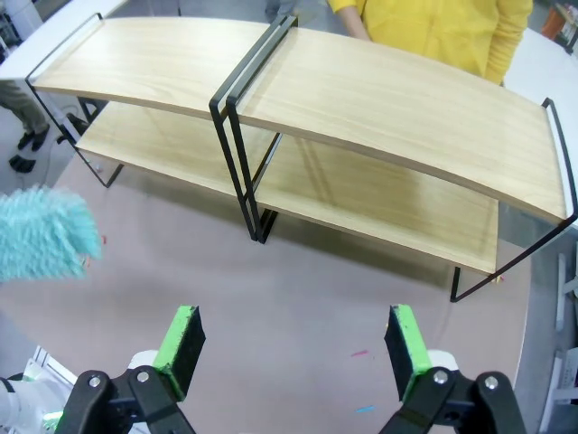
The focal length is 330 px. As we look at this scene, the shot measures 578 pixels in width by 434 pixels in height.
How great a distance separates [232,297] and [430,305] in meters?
0.38

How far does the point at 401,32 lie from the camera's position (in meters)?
0.62

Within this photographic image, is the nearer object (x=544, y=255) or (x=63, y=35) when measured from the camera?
(x=63, y=35)

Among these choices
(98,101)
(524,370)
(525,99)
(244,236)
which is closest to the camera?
(525,99)

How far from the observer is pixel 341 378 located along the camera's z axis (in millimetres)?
519

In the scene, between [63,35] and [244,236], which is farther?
[63,35]

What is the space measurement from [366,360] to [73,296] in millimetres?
616

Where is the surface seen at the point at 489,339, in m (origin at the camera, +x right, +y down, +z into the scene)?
(0.393, 0.228, 0.527)

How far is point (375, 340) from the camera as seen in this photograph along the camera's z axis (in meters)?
0.55

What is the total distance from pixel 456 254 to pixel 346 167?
22.1 centimetres

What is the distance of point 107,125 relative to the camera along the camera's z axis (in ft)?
1.91

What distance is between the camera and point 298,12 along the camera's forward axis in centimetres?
272.7

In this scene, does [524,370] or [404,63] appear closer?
[404,63]

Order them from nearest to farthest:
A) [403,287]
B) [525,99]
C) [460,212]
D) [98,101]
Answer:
1. [525,99]
2. [460,212]
3. [403,287]
4. [98,101]

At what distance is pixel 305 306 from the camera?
0.58 metres

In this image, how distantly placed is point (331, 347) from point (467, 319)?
273mm

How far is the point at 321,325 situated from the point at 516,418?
516 millimetres

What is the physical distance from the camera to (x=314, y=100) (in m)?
0.34

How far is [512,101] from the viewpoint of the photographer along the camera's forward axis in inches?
13.63

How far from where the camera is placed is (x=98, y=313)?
576 millimetres

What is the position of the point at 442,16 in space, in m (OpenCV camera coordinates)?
(0.334, -0.451, 0.556)

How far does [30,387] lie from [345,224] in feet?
2.64

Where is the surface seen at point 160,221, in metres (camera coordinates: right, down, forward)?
(-0.278, -0.003, 0.663)
